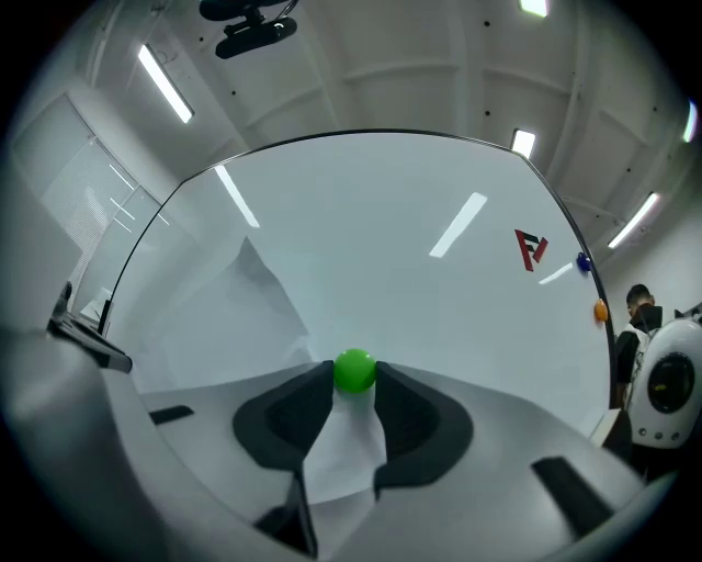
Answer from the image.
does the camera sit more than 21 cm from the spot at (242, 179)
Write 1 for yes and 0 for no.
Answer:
1
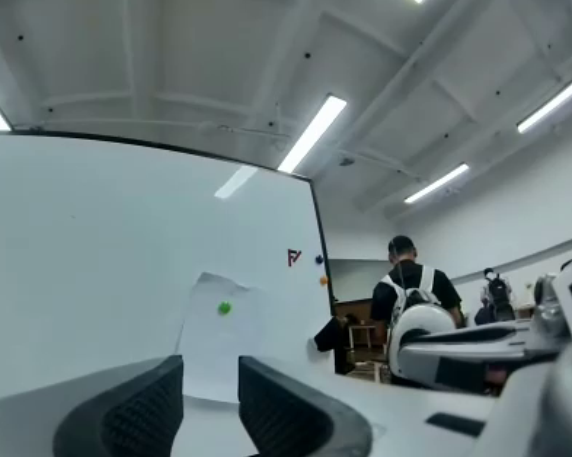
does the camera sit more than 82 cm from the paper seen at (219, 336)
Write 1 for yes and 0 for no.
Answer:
0
